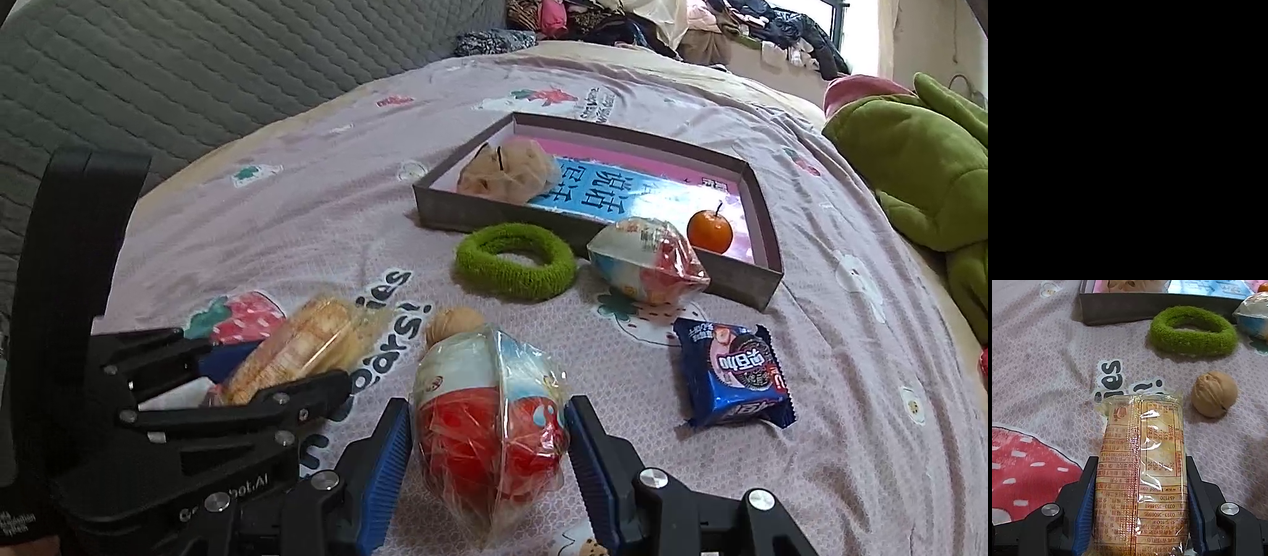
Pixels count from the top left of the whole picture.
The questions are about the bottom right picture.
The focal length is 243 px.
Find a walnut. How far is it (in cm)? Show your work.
Pixel: (1214, 393)
Edges: (1203, 416), (1224, 373)
Apparent size = √((1224 - 1203)² + (416 - 373)²) = 48 px
True size ≈ 3.2 cm
Depth = focal length × true size / apparent size = 243 × 3.2 / 48 = 16.2 cm
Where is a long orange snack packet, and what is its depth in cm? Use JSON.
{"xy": [1142, 484], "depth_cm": 9.4}
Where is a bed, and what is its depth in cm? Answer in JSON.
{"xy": [997, 351], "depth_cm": 19.6}
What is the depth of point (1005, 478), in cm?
12.3
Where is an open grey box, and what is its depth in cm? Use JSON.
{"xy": [1127, 309], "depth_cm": 23.4}
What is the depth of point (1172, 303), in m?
0.230
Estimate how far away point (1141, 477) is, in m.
0.096
